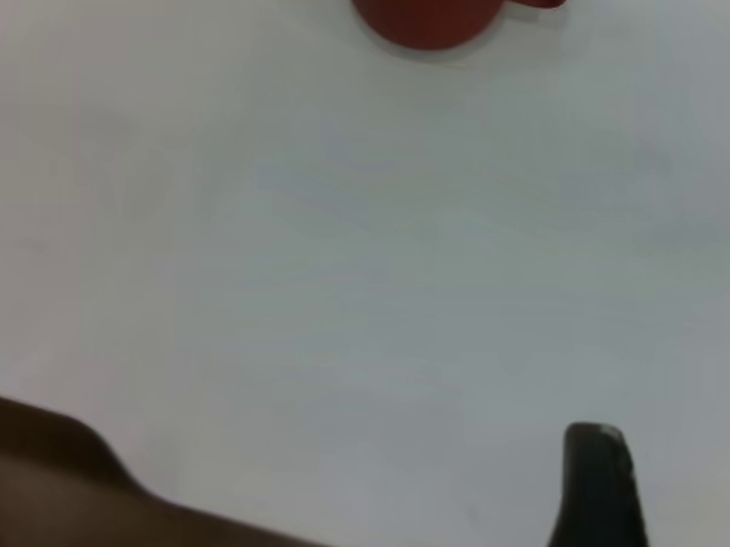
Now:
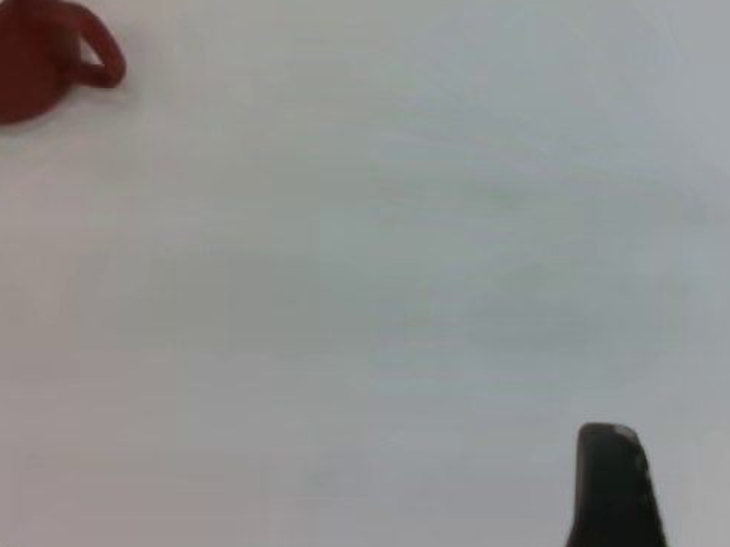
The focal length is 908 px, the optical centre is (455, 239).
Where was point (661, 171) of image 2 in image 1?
out of view
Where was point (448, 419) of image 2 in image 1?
[555, 399]
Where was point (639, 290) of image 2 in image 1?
out of view
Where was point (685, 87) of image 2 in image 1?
out of view
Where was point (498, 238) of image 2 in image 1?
[645, 213]
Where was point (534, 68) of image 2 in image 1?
[723, 23]
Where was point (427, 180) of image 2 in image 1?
[579, 134]
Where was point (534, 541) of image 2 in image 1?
hidden
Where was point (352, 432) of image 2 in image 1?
[455, 392]
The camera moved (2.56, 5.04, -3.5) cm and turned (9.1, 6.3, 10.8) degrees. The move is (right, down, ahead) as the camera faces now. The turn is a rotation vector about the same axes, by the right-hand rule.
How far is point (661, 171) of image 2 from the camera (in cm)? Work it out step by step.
Same point in image 1: out of view, so can't triangulate
Estimated depth ≈ 55.4 cm
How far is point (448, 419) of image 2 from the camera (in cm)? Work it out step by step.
Same point in image 1: (555, 399)
Lens distortion: small
Without the rotation = (555, 399) rotated by (-9.1, -6.3, -10.8) degrees = (500, 537)
Shift in y = 537 − 419 = 118 px
Pixels from centre = 537 − 239 = 298 px
Depth = (focal length × move down − pixels from centre × move ahead) ÷ shift = (908 × 5.04 − 298 × (-3.5)) ÷ 118 = (4576.32 − (-1043)) ÷ 118 = 5619.32 ÷ 118 = 47.6 cm
